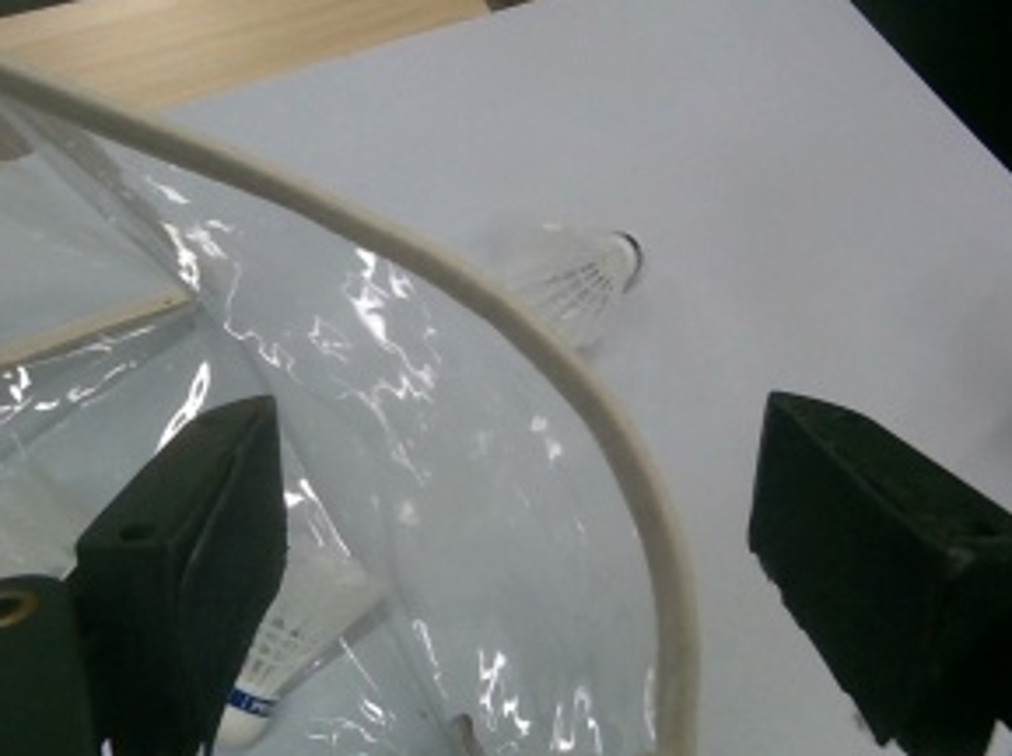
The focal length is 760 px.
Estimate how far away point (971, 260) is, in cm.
49.4
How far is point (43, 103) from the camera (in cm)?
14.7
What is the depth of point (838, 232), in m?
0.474
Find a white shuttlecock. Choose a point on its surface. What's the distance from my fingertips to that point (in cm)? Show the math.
Where the fingertips would meet: pixel (510, 449), depth ≈ 11.4 cm
White shuttlecock: pixel (572, 267), depth ≈ 41.1 cm
Ahead = object depth - fingertip depth = 41.1 - 11.4 = 29.7 cm
Right of the fingertips ≈ 5.9 cm
Down from the fingertips ≈ -7.9 cm
Straight-line distance = sqrt(ahead^2 + right^2 + down^2) = sqrt(29.7^2 + 5.9^2 + (-7.9)^2) = 31.3 cm
